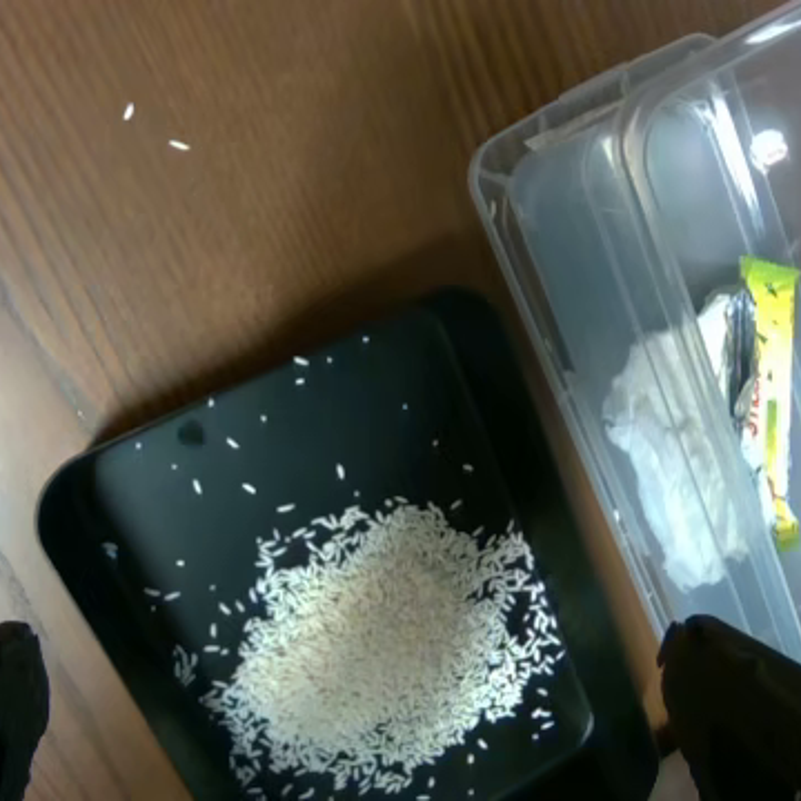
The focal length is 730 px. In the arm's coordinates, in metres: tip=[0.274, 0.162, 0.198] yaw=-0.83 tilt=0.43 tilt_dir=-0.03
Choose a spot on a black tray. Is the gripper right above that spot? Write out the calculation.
Black tray: at (401, 408)
Going straight down, the gripper lands at: (189, 411)
Error right in the image ≈ 0.091 m
Error up in the image ≈ -0.002 m
Image right, in the arm's axes = (cos(yaw), sin(yaw)) = (cos(-0.83), sin(-0.83)) = (0.675, -0.738)
Image up, in the arm's axes = (-sin(yaw), cos(yaw)) = (0.738, 0.675)
Move = error right × image right + error up × image up = 0.091 × (0.675, -0.738) + (-0.002) × (0.738, 0.675) = (0.060, -0.069) m
New position = tip + move = (0.274, 0.162) + (0.060, -0.069) = (0.334, 0.093) m
Distance to move = √(0.060² + (-0.069)²) = 0.091 m
Lined up (within 0.02 m)? 0.091 ≥ 0.02, so no
